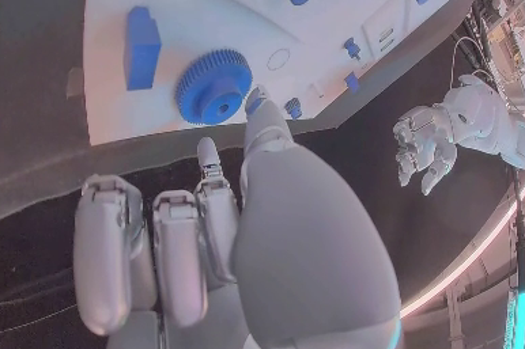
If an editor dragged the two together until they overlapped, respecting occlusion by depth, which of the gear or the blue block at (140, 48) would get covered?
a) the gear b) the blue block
a

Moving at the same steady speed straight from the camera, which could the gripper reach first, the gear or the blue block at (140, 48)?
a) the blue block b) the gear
a

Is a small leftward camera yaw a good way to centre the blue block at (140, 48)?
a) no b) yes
b

